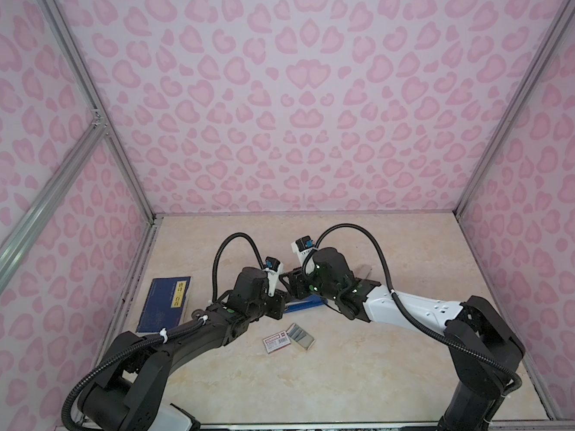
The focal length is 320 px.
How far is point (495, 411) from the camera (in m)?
0.569
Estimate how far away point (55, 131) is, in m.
0.779
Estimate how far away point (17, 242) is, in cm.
63.3
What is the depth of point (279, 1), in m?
0.764
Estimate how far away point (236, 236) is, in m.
0.708
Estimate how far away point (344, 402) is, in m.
0.814
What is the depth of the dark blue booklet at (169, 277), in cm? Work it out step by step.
Edge pixels: (153, 278), (185, 276)
Actual size ~ 10.6 cm
Size in pixels = sqrt((185 - 153)**2 + (278 - 276)**2) = 32 px
Depth = focal length * actual size / size in pixels = 320 * 10.6 / 32 = 106.0 cm
